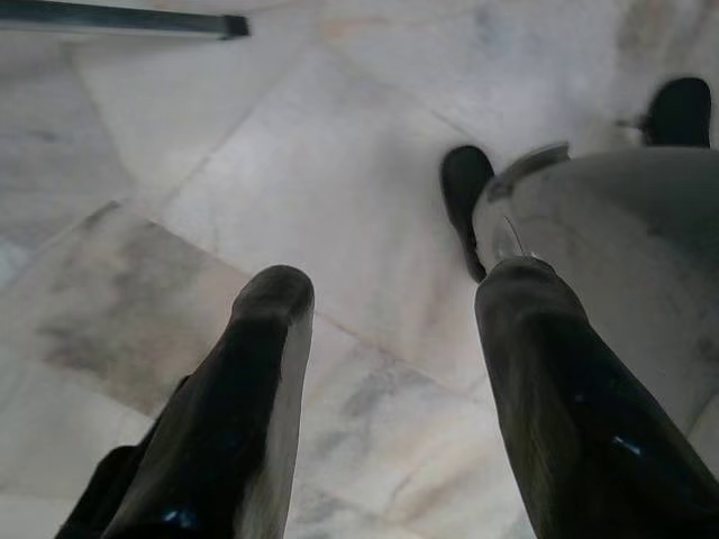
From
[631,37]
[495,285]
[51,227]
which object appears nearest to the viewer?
[495,285]

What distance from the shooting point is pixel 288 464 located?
79mm

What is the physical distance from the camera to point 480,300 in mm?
100

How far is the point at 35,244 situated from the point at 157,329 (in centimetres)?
21.2

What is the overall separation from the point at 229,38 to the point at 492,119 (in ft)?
1.131

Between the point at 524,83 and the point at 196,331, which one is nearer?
the point at 524,83

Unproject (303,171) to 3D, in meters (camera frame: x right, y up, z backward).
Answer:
(-0.076, 0.130, -0.606)

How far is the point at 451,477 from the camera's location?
73.2cm

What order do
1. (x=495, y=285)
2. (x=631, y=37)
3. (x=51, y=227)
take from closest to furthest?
(x=495, y=285)
(x=631, y=37)
(x=51, y=227)

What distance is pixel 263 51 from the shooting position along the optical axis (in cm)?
56.5

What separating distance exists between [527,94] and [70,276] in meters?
0.686

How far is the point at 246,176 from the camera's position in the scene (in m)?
0.612

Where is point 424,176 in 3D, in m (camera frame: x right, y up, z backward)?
(0.084, 0.122, -0.601)

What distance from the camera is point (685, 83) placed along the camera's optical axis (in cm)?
55.0

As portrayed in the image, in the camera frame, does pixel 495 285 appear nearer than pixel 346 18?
Yes

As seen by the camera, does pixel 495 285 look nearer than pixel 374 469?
Yes

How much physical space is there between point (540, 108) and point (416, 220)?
0.691 ft

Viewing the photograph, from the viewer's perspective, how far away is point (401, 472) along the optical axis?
73.2cm

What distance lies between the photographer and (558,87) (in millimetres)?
564

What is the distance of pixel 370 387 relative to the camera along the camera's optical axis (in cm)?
68.4

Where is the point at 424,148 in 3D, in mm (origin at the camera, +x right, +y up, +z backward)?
(83, 156, -592)

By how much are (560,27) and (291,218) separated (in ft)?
1.345

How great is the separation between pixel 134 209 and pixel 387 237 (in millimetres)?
355
